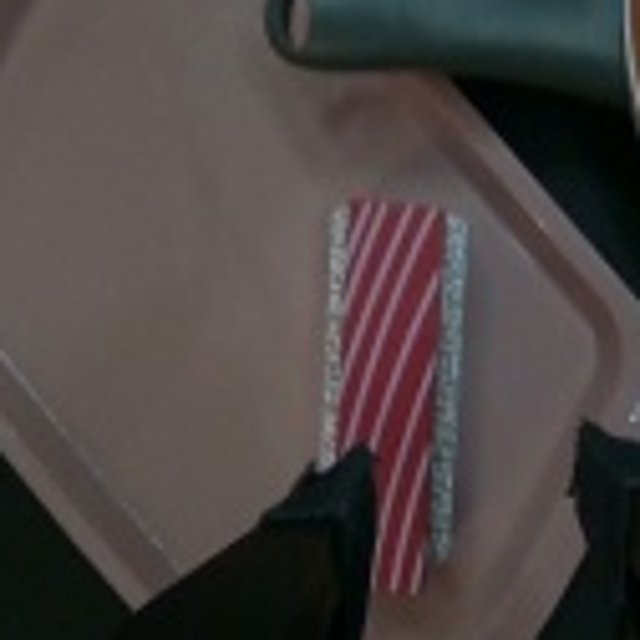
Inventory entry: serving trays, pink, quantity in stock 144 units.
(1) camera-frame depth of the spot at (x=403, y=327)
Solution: 0.214 m
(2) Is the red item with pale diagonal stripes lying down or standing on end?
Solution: The red item with pale diagonal stripes is lying down.
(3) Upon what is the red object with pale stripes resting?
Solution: The red object with pale stripes is resting on a pinkish-brown tray.
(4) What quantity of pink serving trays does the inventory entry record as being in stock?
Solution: The inventory entry records 144 units in stock.
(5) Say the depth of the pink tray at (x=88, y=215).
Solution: 0.263 m
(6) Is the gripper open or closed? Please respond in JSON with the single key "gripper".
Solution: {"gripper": "open"}
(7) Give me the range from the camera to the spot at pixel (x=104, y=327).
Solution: 0.261 m
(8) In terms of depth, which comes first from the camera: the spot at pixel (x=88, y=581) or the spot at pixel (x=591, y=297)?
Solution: the spot at pixel (x=591, y=297)
